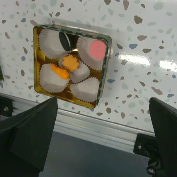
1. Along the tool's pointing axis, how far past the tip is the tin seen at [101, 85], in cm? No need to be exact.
Approx. 15 centimetres
